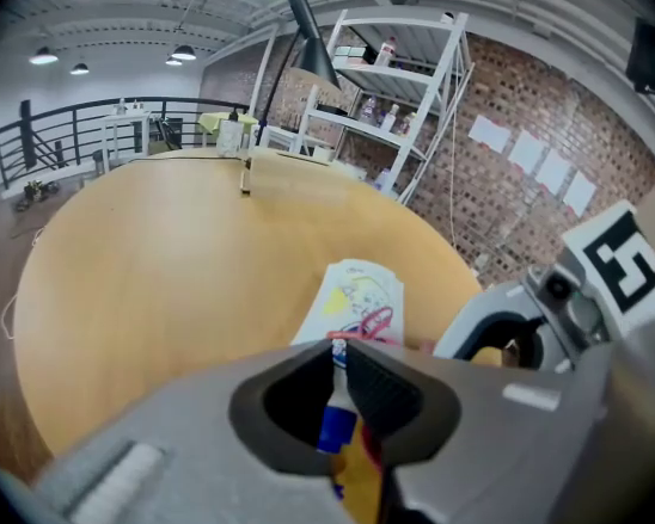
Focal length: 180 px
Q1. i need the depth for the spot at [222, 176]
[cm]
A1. 37.3

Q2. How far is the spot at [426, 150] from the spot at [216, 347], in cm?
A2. 173.1

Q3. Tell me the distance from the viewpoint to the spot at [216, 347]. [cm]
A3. 13.2

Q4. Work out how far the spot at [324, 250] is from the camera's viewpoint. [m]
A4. 0.284

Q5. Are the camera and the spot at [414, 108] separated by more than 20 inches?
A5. yes

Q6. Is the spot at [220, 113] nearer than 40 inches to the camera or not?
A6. no

